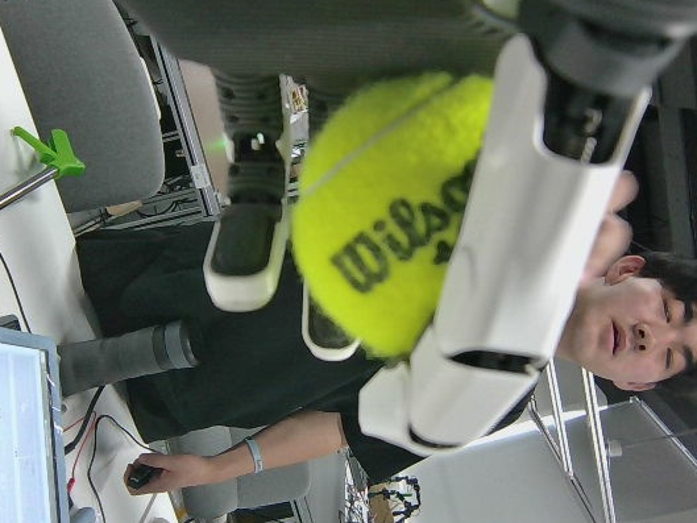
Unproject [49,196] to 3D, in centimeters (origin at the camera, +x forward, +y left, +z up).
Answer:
(100.7, 49.9, 10.8)

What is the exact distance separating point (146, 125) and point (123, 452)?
59.4 centimetres

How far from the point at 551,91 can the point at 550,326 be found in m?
0.036

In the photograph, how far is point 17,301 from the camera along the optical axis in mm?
861

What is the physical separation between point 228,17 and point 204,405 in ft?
3.545

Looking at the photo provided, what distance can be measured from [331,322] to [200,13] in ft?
0.357

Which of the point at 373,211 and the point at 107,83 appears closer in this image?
the point at 373,211

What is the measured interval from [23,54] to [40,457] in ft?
2.359

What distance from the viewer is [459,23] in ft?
0.280

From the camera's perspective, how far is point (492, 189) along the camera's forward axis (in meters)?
0.083

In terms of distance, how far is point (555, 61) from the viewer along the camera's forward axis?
0.071 m

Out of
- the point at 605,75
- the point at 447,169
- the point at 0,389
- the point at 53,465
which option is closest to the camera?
the point at 605,75

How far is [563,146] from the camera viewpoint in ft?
0.248

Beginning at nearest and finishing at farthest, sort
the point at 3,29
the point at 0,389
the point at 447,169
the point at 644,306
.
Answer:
the point at 447,169
the point at 0,389
the point at 644,306
the point at 3,29

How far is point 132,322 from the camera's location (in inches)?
42.21

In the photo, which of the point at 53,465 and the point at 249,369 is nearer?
the point at 53,465

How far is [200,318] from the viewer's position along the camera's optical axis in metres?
1.057

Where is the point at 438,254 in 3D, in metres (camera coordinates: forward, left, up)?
(0.106, -0.016, 0.001)

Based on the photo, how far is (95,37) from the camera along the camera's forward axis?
107.0cm

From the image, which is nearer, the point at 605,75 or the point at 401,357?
the point at 605,75

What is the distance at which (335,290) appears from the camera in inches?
4.58

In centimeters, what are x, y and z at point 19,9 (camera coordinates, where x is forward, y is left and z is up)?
(104.4, 57.7, 44.1)
